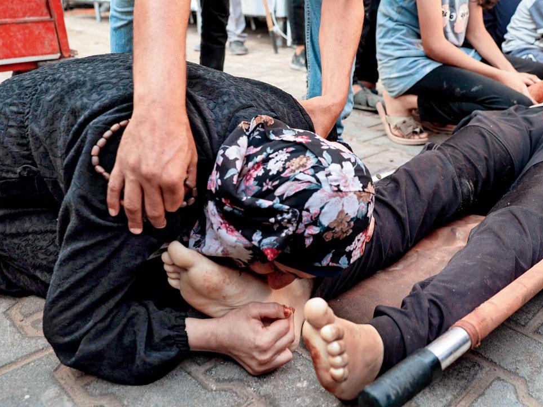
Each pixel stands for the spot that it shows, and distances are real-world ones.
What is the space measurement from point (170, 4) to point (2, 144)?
23.0 inches

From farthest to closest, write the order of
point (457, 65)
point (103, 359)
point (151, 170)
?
point (457, 65) > point (103, 359) > point (151, 170)

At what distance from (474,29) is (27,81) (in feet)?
9.07

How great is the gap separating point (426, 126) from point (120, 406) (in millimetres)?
2627

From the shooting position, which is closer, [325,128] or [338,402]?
[338,402]

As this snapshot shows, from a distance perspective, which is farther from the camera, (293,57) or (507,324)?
(293,57)

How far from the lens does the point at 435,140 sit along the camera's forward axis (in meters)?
3.20

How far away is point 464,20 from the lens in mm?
3134

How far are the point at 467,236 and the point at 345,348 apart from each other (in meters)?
1.00

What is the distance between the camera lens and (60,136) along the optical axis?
1.21 m

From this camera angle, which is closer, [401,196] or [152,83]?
[152,83]

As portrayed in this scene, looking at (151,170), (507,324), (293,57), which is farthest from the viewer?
(293,57)

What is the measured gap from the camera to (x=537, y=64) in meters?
3.40

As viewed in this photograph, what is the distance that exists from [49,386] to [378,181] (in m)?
1.16

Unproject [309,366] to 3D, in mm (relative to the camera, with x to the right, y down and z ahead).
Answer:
(97, 412, 1375)

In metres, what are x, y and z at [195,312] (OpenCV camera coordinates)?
(-0.22, 0.31, 1.55)

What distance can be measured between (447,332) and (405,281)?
549mm

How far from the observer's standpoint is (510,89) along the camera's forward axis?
9.36ft

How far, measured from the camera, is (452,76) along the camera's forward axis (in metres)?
2.97

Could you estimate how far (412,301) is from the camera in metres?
1.30

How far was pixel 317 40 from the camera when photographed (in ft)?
8.18

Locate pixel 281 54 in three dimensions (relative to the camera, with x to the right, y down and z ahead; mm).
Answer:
(116, -1732, 6316)

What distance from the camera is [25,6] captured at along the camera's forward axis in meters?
3.86
